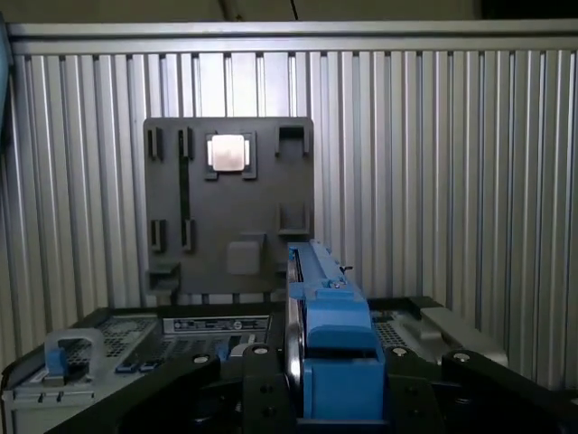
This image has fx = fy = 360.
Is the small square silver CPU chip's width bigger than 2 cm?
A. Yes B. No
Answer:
A
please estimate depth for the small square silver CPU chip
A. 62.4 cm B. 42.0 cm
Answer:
B
